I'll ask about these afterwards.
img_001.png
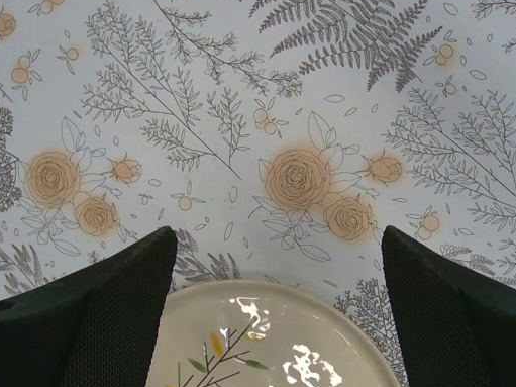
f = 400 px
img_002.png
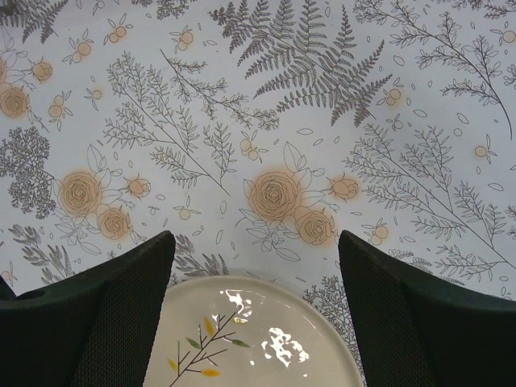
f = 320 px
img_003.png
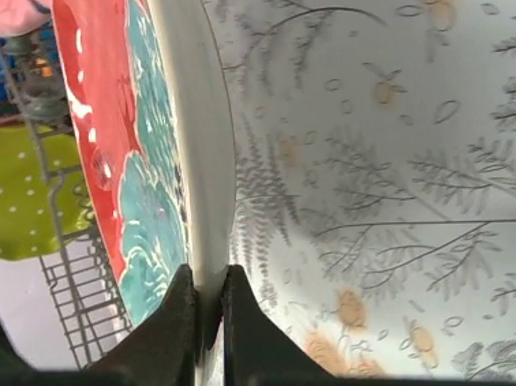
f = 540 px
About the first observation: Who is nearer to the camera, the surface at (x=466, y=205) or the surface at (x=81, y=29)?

the surface at (x=466, y=205)

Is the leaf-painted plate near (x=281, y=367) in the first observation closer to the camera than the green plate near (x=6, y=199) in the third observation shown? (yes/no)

yes

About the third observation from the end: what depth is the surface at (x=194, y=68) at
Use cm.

26.7 centimetres

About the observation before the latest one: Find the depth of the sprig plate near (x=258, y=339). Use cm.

25.9 centimetres

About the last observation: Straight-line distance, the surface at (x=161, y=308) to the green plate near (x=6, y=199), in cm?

59.7 centimetres

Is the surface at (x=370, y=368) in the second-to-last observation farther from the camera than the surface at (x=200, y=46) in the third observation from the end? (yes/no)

no

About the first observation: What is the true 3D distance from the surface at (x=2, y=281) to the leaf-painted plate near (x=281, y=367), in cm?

20.6 centimetres

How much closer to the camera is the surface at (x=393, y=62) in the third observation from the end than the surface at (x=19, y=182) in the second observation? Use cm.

3.8 centimetres

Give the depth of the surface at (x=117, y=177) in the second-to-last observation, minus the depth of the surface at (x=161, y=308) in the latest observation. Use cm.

16.9 centimetres

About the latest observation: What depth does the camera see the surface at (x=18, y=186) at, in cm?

62.7 centimetres

